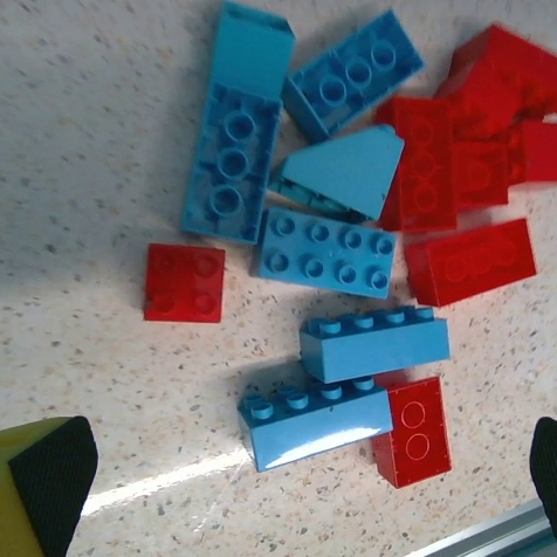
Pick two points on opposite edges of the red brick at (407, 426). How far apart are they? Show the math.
True size ~ 4.9 cm
Edges: (402, 383), (415, 483)
Size in the image = sqrt((415 - 402)**2 + (483 - 383)**2) = 101 px
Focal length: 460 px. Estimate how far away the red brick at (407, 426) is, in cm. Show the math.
Distance = focal length * true size / size in the image = 460 * 4.9 / 101 = 22.3 cm
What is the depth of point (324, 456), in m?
0.228
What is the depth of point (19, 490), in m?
0.071
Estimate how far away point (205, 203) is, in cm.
19.0
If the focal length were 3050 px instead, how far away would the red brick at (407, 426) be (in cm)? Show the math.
Distance = focal length * true size / size in the image = 3050 * 4.9 / 101 = 148.0 cm
